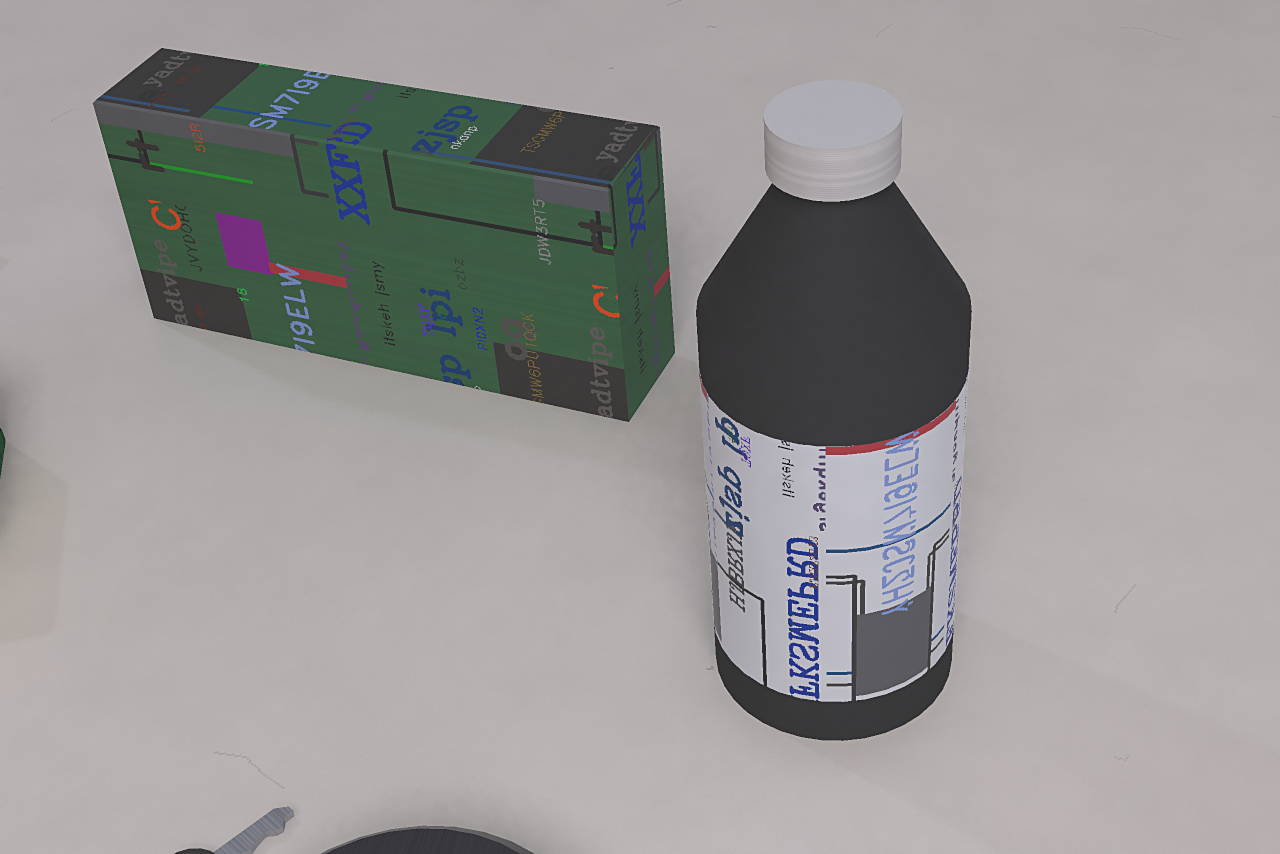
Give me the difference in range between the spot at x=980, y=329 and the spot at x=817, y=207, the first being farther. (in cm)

21.4cm.

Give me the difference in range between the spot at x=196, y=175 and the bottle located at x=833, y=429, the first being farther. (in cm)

18.4cm.

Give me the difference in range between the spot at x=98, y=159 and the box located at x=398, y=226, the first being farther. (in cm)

16.7cm.

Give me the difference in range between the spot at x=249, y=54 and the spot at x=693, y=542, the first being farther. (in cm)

26.3cm.

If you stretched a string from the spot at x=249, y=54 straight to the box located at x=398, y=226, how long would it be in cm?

26.8cm.

